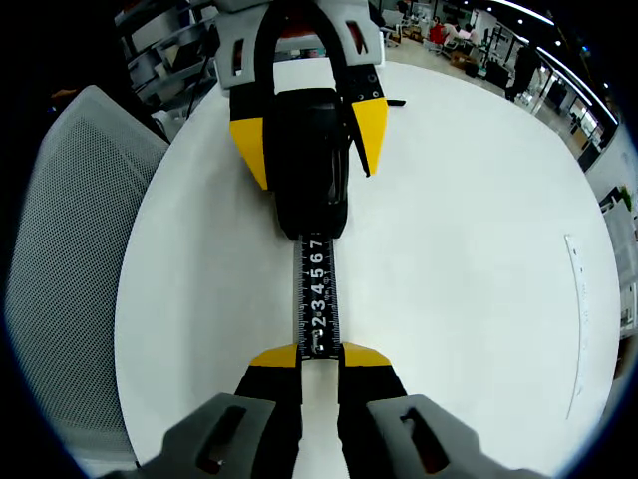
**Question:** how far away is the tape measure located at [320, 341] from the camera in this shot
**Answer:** 10.9 cm.

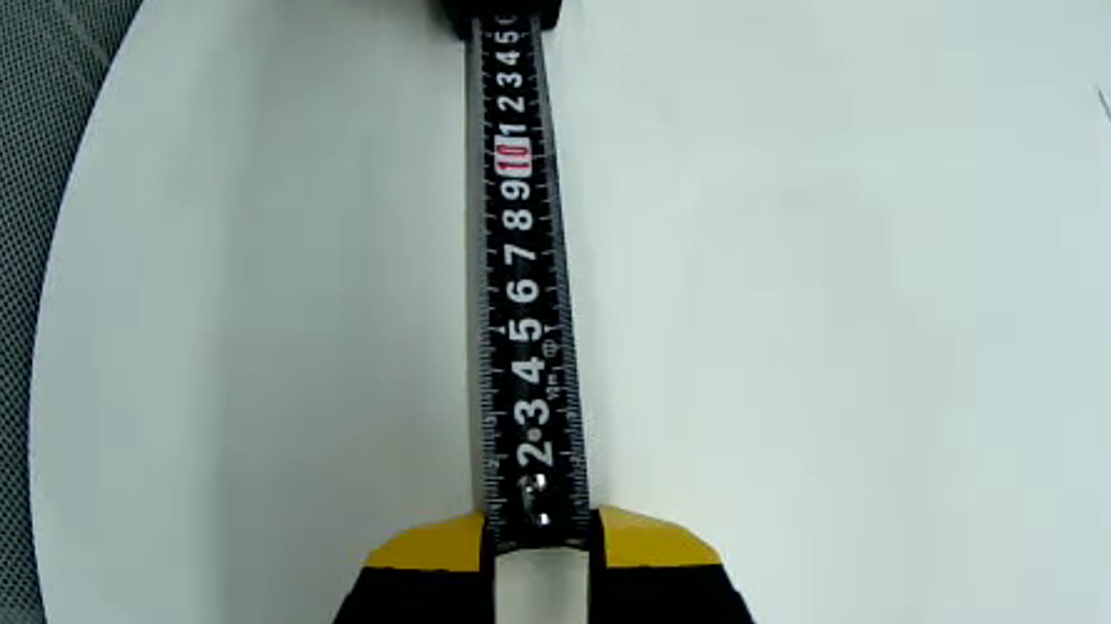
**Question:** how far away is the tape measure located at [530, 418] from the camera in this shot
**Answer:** 11.8 cm.

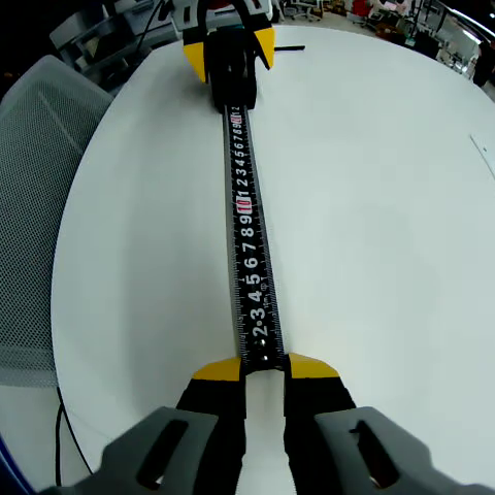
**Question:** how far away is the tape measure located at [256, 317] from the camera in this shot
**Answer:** 11.8 cm.

